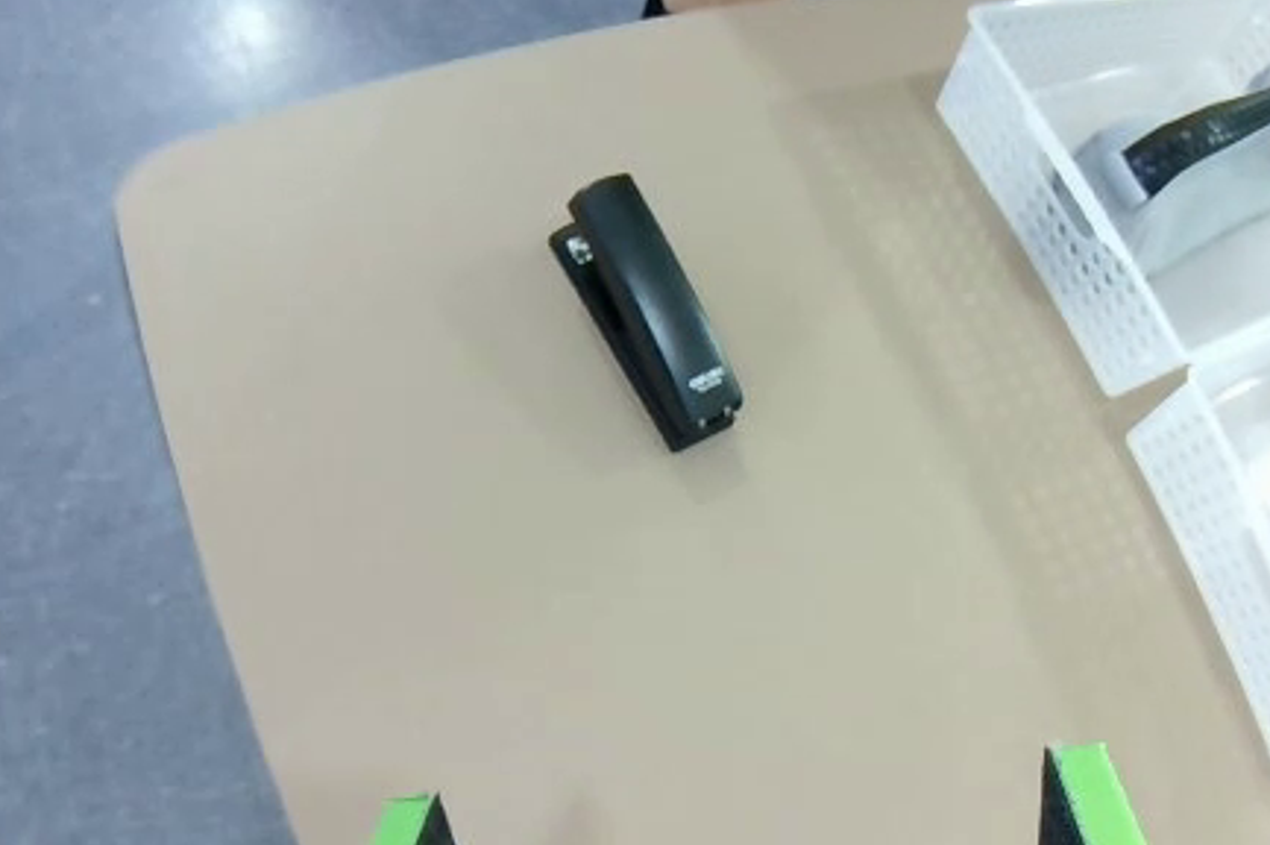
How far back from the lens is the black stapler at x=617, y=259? Roughly 43.6 cm from the viewpoint.
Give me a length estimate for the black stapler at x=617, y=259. It's about 11.8 cm long.
